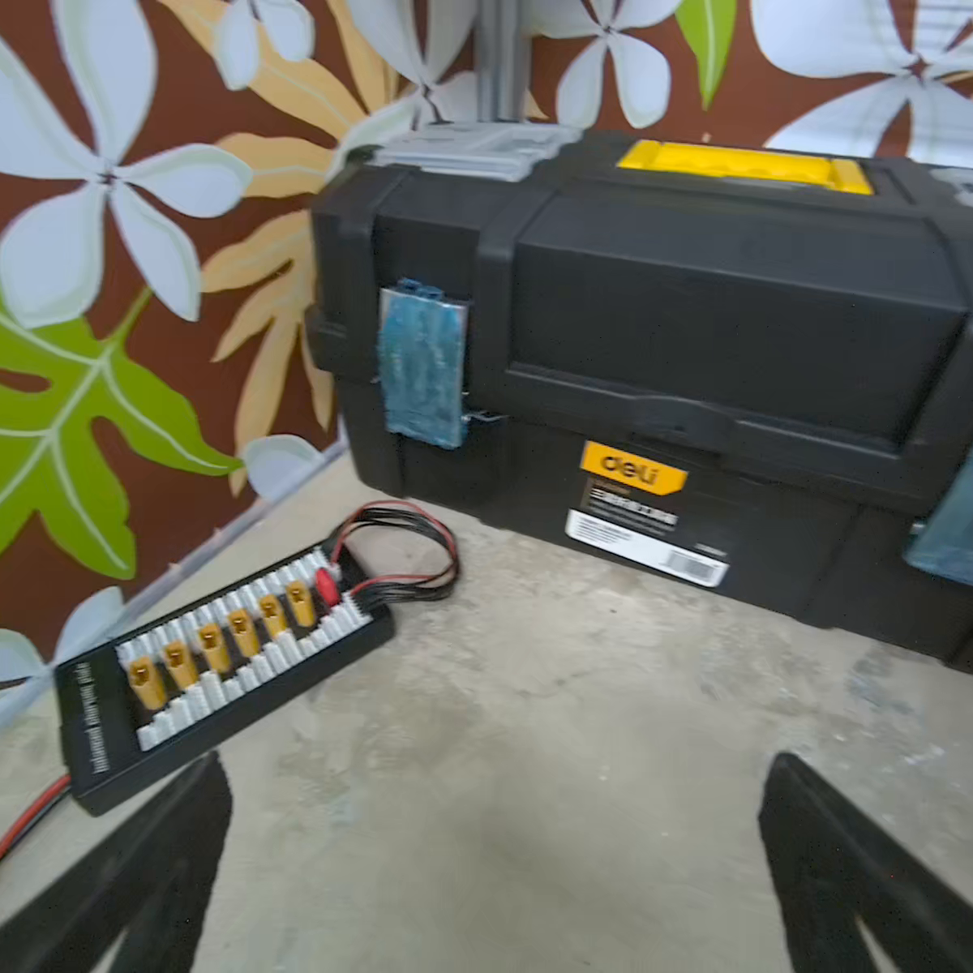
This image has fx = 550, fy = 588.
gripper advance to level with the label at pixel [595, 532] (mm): 197
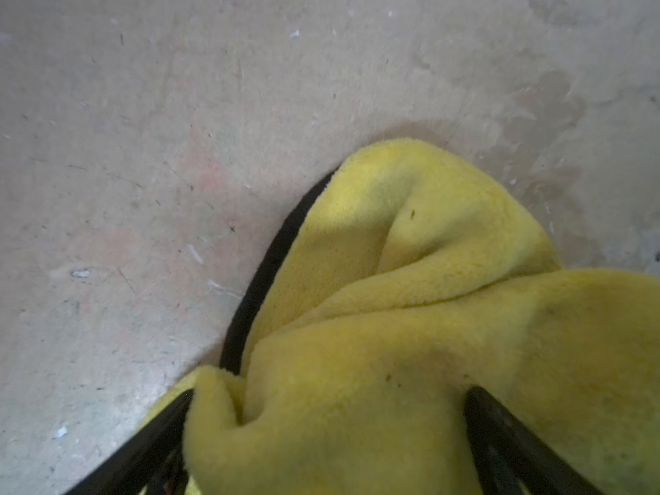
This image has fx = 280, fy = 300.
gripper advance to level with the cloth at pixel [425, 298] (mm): 9
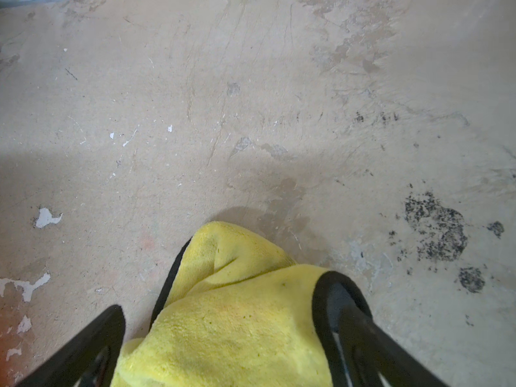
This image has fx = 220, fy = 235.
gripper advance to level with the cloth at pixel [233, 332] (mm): 33
